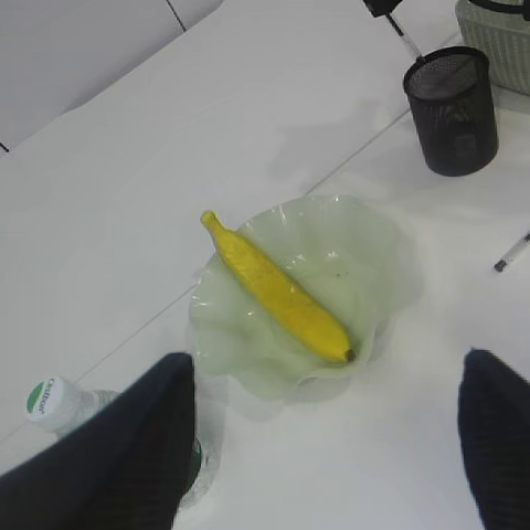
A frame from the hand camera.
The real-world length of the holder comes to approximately 13.2 cm.
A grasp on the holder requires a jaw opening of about 7.9 cm.
